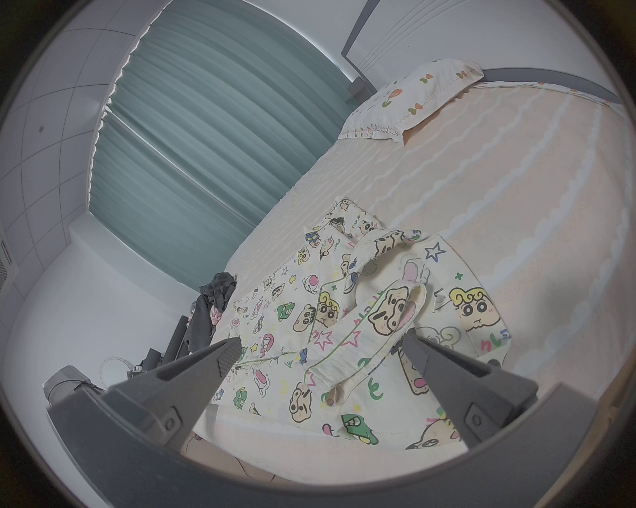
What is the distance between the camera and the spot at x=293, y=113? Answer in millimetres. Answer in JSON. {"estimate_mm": 1204}
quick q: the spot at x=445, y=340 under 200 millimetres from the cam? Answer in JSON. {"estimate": true}
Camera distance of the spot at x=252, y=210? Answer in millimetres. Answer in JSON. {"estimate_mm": 1695}
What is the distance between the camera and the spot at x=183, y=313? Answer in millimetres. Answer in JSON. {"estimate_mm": 2080}
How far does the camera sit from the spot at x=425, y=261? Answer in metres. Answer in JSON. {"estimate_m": 0.170}
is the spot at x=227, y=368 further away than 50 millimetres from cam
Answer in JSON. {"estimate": true}
